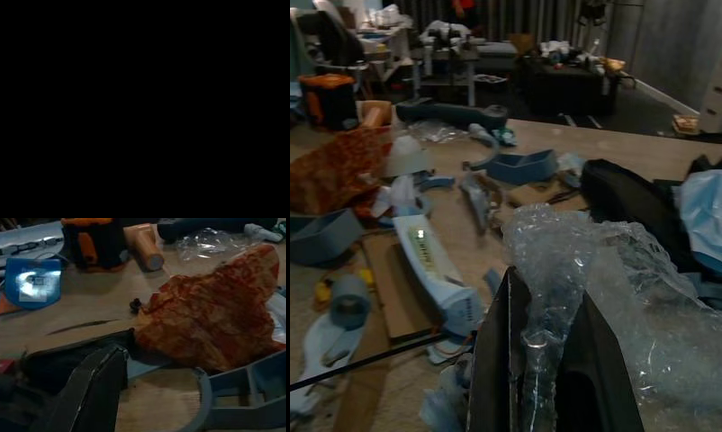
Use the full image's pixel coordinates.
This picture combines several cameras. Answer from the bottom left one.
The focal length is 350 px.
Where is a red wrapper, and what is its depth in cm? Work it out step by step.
Pixel: (212, 315)
Opposite edges: (139, 346), (271, 297)
Size in pixels = sqrt((271 - 139)^2 + (346 - 297)^2) = 141 px
True size: about 13.2 cm
Depth = focal length * true size / size in pixels = 350 * 13.2 / 141 = 32.8 cm
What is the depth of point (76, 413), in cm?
7.1
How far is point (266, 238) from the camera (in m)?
0.553
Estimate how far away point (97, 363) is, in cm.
9.0
